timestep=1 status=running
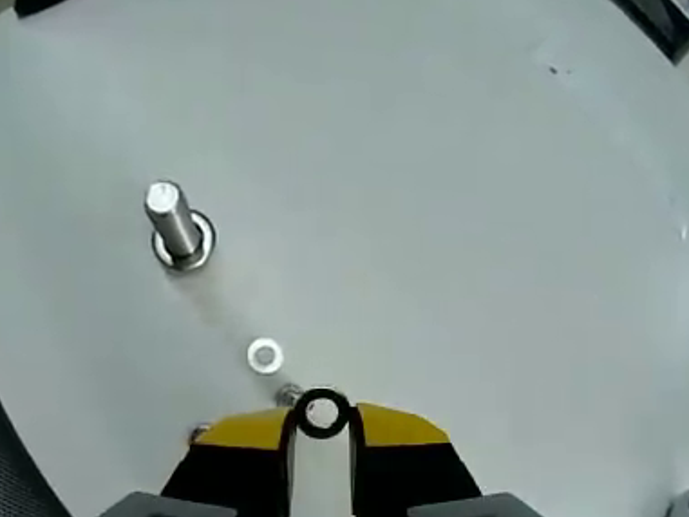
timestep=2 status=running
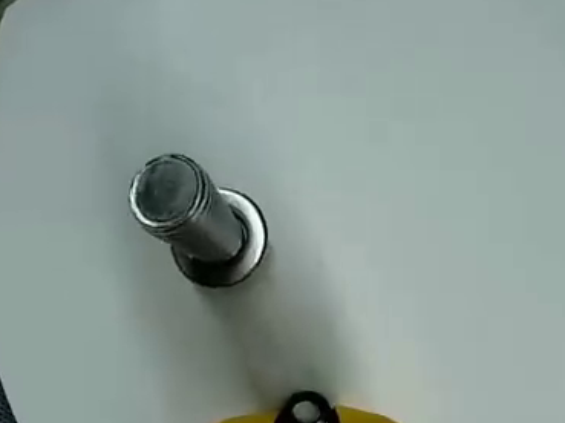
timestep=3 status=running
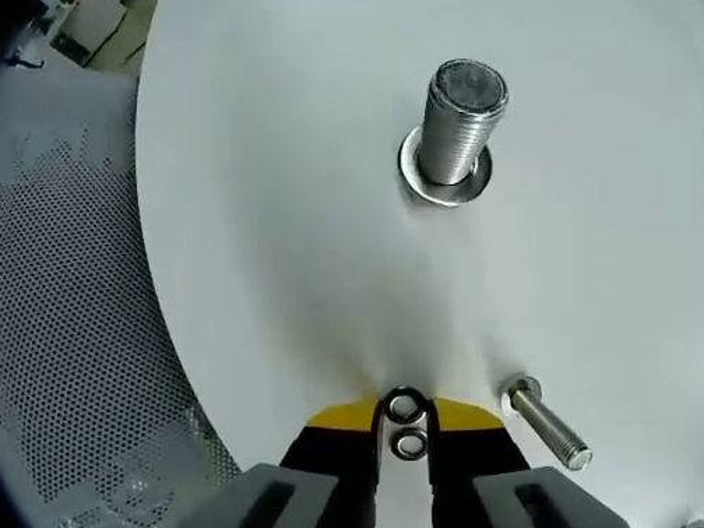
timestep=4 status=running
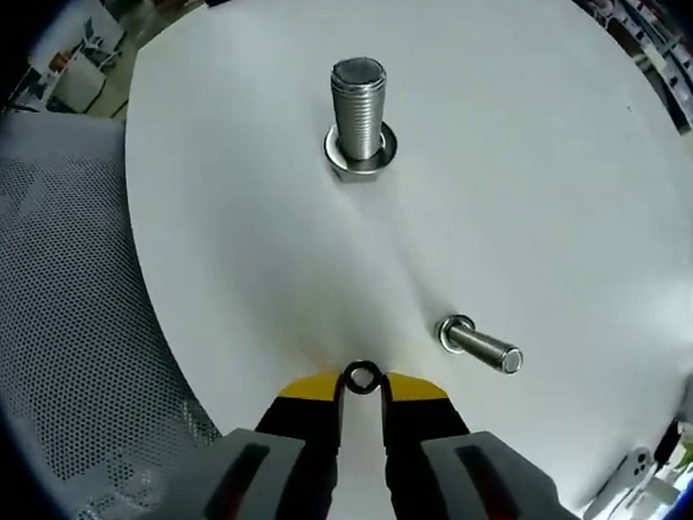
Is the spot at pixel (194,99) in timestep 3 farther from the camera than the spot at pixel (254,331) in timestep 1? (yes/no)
No.
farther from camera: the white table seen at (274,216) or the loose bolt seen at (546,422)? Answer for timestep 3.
white table
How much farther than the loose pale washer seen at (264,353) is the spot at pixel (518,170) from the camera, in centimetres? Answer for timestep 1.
9
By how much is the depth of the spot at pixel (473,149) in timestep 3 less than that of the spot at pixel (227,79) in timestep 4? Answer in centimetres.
8
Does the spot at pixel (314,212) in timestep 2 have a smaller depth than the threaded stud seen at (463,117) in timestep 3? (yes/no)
No.
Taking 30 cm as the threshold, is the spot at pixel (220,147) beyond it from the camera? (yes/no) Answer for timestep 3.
No.
